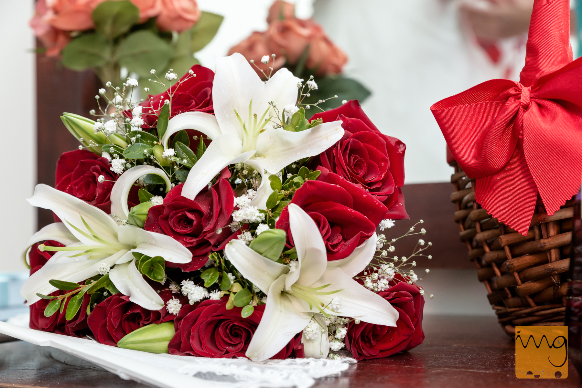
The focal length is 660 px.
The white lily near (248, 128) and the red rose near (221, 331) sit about 0.156 m from each other.
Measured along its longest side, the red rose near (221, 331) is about 0.093 m.
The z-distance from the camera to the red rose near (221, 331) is 0.484 m.
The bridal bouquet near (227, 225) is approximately 0.306 m in width.
